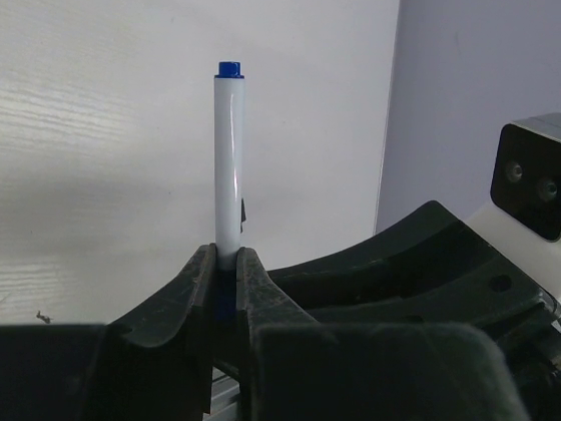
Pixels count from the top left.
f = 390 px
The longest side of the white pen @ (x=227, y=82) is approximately 7.0 cm.
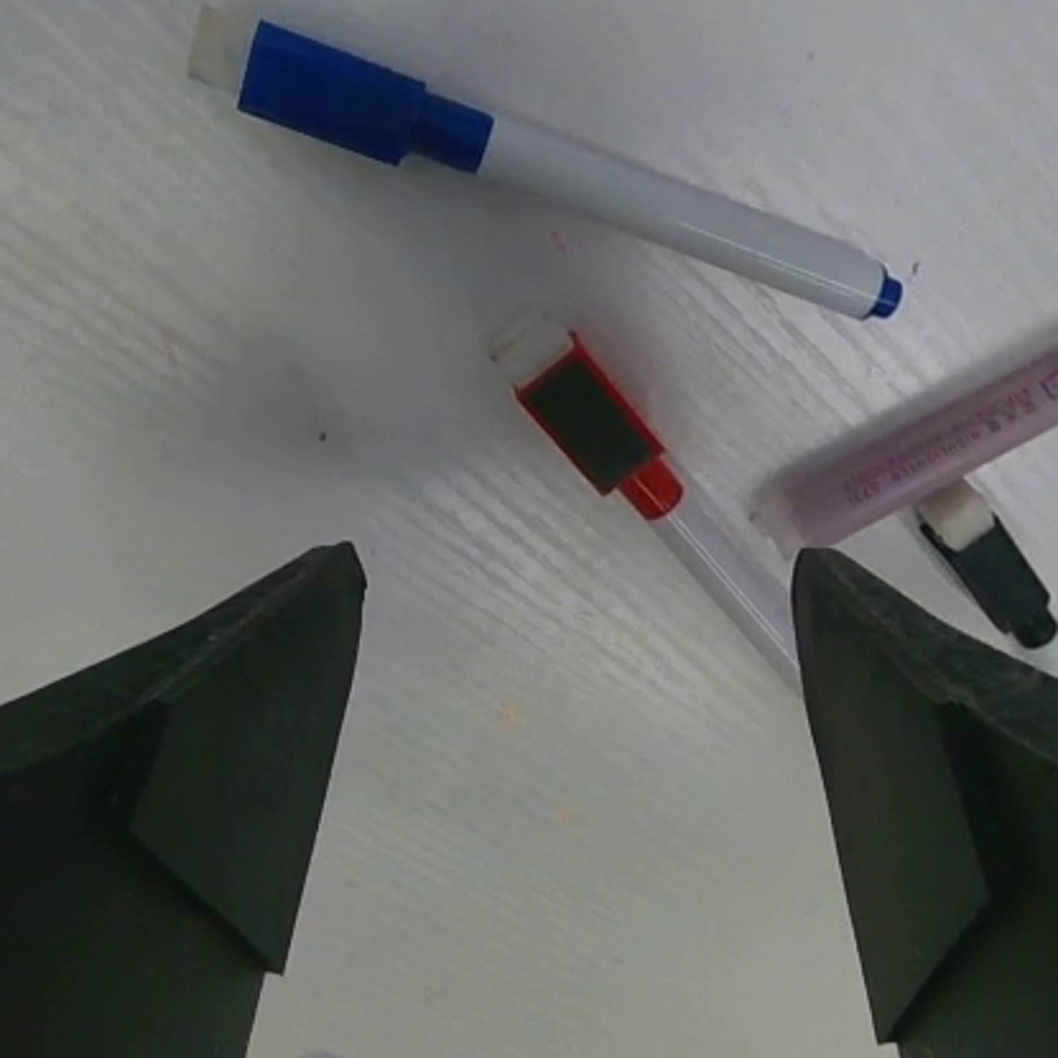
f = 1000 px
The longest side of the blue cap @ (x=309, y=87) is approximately 3.3 cm.
